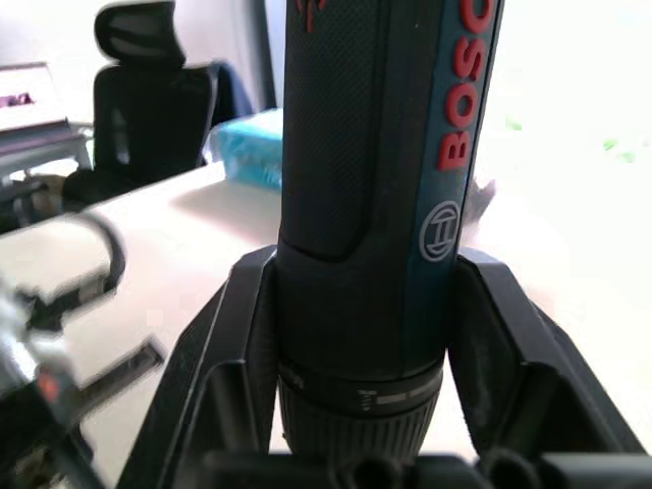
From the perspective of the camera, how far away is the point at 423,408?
8.2cm

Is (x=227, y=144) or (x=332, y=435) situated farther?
(x=227, y=144)

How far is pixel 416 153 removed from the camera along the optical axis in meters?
0.062

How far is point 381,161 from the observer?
0.062 meters

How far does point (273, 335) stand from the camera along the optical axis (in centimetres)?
8.0

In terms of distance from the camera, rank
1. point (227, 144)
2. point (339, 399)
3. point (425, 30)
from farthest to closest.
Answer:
point (227, 144) → point (339, 399) → point (425, 30)

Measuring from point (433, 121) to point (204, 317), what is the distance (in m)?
0.049

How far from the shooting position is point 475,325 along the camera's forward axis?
7.1 cm

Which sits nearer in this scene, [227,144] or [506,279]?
[506,279]

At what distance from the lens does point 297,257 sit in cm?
7.5

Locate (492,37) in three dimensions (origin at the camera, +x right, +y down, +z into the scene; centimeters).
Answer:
(2.6, -3.2, 6.2)

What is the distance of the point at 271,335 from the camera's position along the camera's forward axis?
0.254 ft

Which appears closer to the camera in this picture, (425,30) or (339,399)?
(425,30)

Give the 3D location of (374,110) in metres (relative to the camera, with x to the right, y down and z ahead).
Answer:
(0.007, -0.020, 0.060)

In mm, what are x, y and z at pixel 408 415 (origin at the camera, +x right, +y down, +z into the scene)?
(17, 35, 80)

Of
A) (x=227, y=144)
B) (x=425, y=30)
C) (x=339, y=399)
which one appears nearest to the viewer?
(x=425, y=30)

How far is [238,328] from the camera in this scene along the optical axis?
6.4 centimetres

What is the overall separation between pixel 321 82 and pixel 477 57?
0.080ft

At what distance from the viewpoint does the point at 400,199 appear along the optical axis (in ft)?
0.209

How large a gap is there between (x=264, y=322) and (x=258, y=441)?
2.0 centimetres

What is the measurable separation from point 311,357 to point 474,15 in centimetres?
6.5
